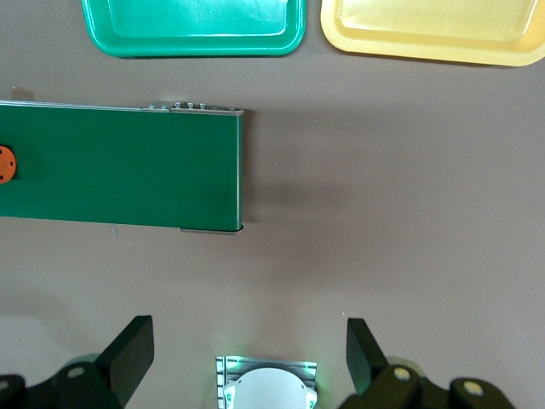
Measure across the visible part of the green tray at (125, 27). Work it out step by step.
Physical size ≈ 25.1 cm
Edge pixels: (88, 28), (304, 28)
Size in pixels = 304 − 88 = 216 px
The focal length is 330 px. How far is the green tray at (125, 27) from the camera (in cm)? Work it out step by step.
Distance from the camera = focal length × physical size / size in pixels = 330 × 25.1 / 216 = 38.3 cm
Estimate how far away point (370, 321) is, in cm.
57.9
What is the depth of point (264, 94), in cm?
42.3
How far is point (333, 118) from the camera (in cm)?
43.1
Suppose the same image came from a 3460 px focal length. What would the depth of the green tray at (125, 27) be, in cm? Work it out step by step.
Distance from the camera = focal length × physical size / size in pixels = 3460 × 25.1 / 216 = 402.1 cm
